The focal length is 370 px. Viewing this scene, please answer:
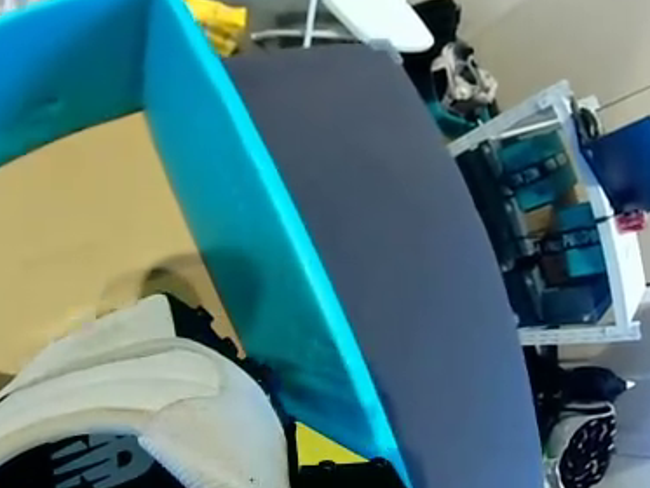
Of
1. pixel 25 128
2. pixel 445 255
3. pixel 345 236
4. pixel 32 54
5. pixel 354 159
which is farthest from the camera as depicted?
pixel 445 255

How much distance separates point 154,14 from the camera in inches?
6.37

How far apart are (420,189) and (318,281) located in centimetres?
27.6

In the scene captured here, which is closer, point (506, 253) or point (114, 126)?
point (114, 126)

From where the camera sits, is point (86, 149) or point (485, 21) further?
point (485, 21)

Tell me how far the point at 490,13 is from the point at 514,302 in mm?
1565

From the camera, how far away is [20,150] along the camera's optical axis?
195 millimetres

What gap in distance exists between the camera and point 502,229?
4.032 feet

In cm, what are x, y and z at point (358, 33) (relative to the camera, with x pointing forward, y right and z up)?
(94.9, 11.5, 61.6)

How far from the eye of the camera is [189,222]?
9.91 inches

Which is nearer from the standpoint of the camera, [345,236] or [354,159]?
[345,236]

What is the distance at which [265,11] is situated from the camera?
4.572 ft

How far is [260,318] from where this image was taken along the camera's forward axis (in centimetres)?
19.9

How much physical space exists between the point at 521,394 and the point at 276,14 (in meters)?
1.653

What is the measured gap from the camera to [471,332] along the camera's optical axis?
0.372 meters

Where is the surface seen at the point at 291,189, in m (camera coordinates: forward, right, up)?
(0.309, -0.027, 0.047)

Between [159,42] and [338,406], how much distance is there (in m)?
0.216

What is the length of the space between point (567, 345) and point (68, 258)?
6.593 feet

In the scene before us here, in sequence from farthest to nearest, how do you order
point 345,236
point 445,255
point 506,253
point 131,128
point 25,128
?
point 506,253
point 445,255
point 345,236
point 131,128
point 25,128

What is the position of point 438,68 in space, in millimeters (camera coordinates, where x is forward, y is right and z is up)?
(1350, 482, 728)

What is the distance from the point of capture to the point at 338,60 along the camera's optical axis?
38.0cm

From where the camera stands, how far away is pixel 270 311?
18.3 cm

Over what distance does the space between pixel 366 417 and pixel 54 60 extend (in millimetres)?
248
